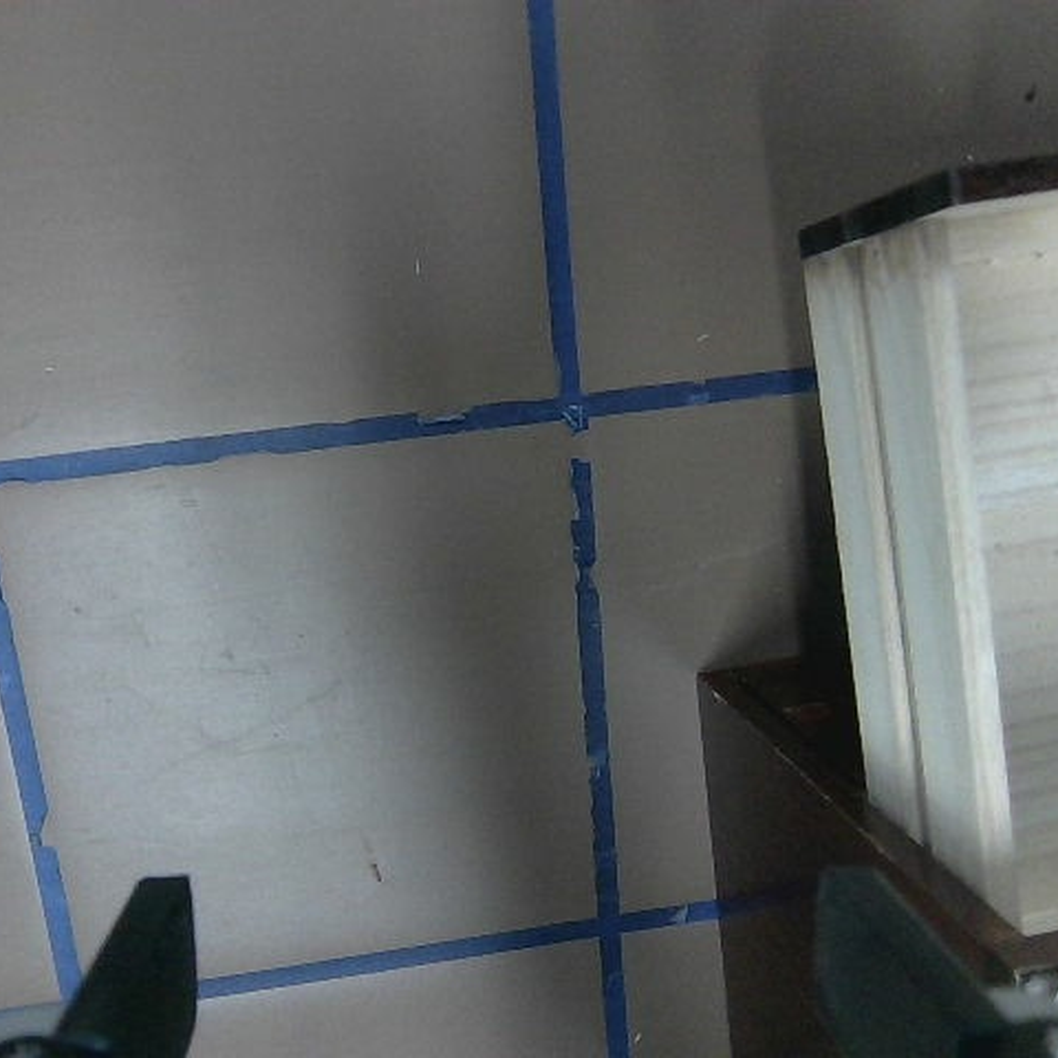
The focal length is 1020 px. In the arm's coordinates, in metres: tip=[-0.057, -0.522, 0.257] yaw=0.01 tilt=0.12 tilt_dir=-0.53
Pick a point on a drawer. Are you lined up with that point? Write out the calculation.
Drawer: at (964, 552)
Going straight down, the gripper lands at: (384, 561)
Gap right in the picture ≈ 0.142 m
Gap up in the picture ≈ 0.030 m
Picture right, in the arm's axes = (cos(yaw), sin(yaw)) = (cos(0.01), sin(0.01)) = (1.000, 0.010)
Picture up, in the arm's axes = (-sin(yaw), cos(yaw)) = (-0.010, 1.000)
Move = gap right · picture right + gap up · picture up = 0.142 · (1.000, 0.010) + 0.030 · (-0.010, 1.000) = (0.142, 0.031) m
Goal = tip + move = (-0.057, -0.522) + (0.142, 0.031) = (0.085, -0.491) m
Distance to move = √(0.142² + 0.031²) = 0.145 m
Lined up (within 0.02 m)? 0.145 ≥ 0.02, so no
